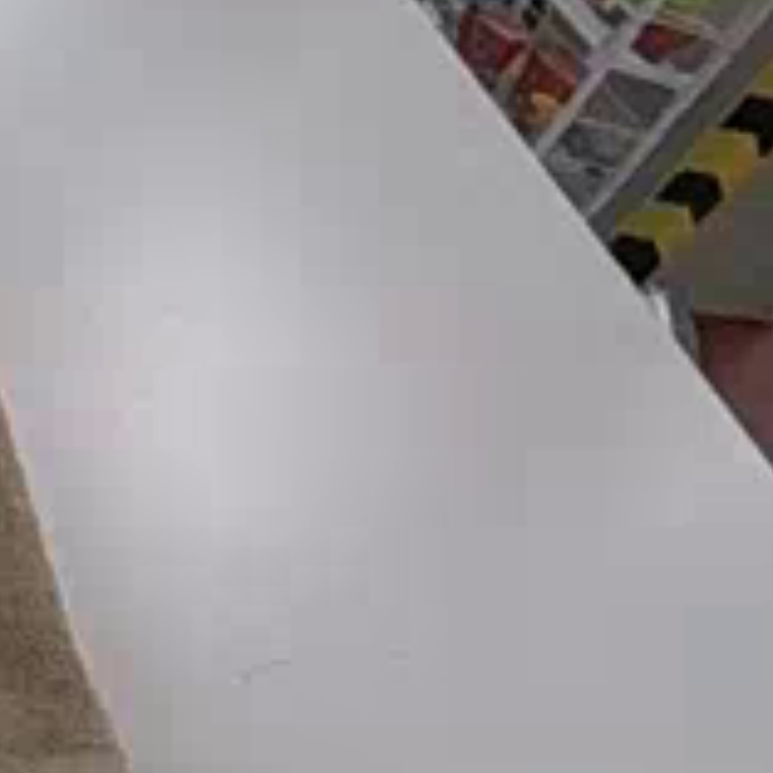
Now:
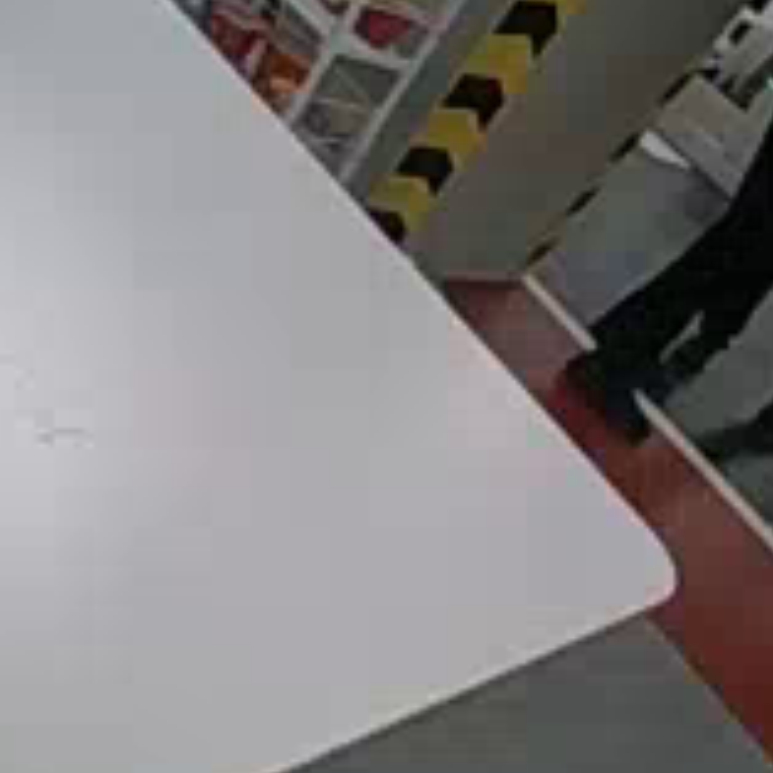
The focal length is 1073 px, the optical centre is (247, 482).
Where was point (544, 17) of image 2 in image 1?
out of view
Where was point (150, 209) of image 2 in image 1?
[409, 325]
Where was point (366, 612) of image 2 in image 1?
out of view
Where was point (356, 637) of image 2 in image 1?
out of view
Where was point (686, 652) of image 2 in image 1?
out of view
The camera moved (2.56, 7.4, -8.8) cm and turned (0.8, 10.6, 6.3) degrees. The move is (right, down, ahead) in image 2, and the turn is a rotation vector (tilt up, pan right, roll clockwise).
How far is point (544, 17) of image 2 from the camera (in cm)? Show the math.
In image 1: out of view, so can't triangulate
Depth by eye ≈ 228.1 cm
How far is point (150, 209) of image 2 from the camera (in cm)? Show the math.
In image 1: (409, 325)
Lens distortion: small
Corrected for the turn = (409, 325) rotated by (-0.8, -10.6, -6.3) degrees = (192, 336)
Shift in y = 336 - 209 = 127 px
Pixels from centre = 336 - 482 = -146 px
Depth = (focal length * move down - pixels from centre * move ahead) / shift = (1073 * 7.4 - (-146) * (-8.8)) / 127 = (7940.2 - 1284.8) / 127 = 6655.4 / 127 = 52.4 cm
